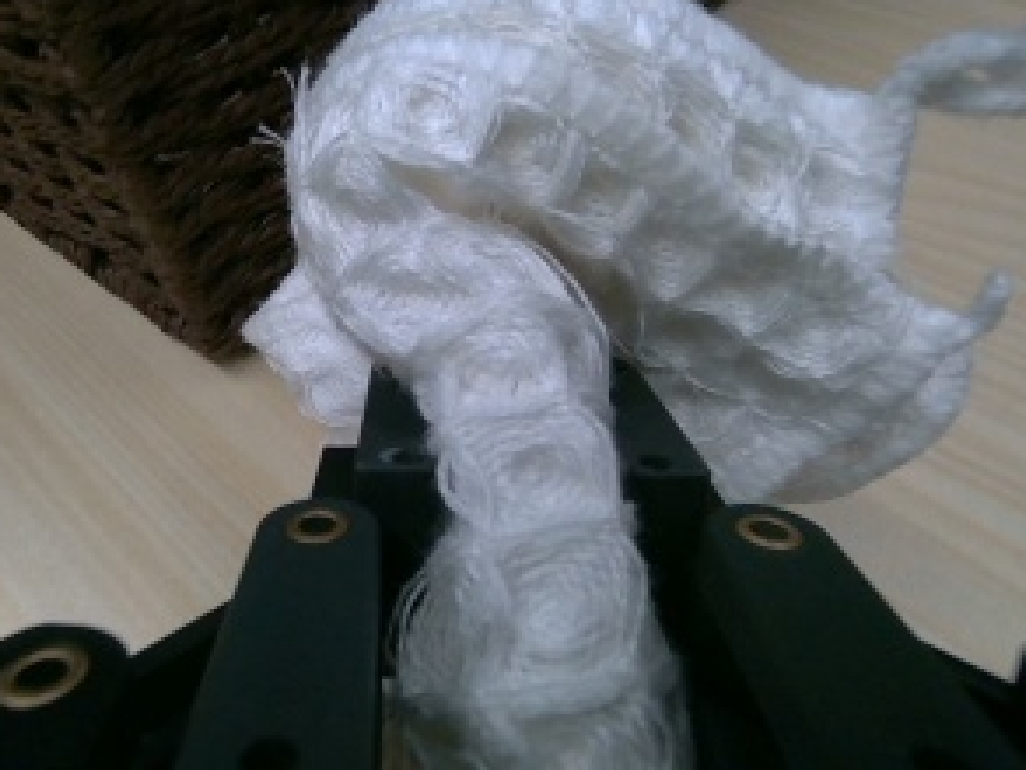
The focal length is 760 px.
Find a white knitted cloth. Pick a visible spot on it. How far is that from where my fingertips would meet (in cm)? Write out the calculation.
Where the fingertips would meet: at (482, 394), depth ≈ 11.2 cm
White knitted cloth: at (579, 183), depth ≈ 8.0 cm
Ahead = object depth - fingertip depth = 8.0 - 11.2 = -3.2 cm
Right of the fingertips ≈ 0.8 cm
Down from the fingertips ≈ -2.4 cm
Total distance = √(ahead² + right² + down²) = √((-3.2)² + 0.8² + (-2.4)²) = 4.1 cm
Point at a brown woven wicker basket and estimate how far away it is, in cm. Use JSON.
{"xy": [75, 54], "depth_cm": 14.1}
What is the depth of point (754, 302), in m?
0.087
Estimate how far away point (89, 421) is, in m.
0.195
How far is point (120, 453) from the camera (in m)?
0.189
